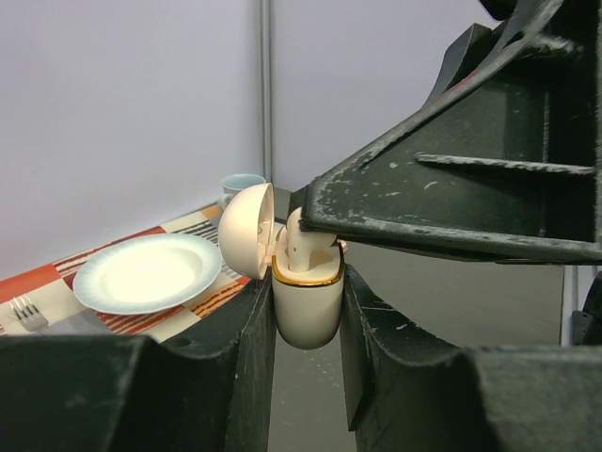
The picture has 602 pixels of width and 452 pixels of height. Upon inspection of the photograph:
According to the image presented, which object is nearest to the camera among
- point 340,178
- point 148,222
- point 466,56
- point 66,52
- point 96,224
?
point 340,178

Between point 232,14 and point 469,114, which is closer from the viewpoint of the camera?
point 469,114

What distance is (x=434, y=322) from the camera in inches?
20.38

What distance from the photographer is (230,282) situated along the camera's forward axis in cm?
58.3

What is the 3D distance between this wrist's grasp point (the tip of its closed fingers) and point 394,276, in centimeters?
49.4

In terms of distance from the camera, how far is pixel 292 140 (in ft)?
3.154

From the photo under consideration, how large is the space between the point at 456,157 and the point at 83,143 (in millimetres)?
670

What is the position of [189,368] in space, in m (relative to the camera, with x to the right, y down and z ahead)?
(-0.014, 0.017, 0.043)

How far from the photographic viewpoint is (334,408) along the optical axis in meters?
0.393

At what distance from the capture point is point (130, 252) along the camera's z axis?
59.7 centimetres

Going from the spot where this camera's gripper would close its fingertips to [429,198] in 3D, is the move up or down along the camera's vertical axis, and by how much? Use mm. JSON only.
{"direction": "up", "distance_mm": 27}

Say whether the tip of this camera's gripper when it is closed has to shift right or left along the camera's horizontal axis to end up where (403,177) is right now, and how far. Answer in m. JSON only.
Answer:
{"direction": "right", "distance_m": 0.026}

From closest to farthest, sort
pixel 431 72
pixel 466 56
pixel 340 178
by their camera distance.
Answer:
pixel 340 178 → pixel 466 56 → pixel 431 72

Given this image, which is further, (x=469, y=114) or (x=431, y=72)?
(x=431, y=72)

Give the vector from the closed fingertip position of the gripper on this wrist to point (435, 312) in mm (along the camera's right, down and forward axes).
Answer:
(189, 107, 390)

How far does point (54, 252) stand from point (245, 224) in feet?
2.159

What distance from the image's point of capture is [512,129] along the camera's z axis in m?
0.113

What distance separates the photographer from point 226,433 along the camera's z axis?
0.063m

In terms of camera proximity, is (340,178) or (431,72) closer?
(340,178)

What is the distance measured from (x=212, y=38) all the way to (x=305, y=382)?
2.315 ft

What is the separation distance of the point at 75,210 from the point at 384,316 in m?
0.682

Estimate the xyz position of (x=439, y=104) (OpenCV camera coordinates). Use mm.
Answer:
(39, -35, 105)

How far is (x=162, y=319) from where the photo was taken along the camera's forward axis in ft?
1.647

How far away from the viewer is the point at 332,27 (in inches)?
31.09

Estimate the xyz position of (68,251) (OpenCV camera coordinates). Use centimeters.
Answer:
(-41.5, 4.4, 63.6)

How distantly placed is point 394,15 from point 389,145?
0.739m

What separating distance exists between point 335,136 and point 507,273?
48.0cm
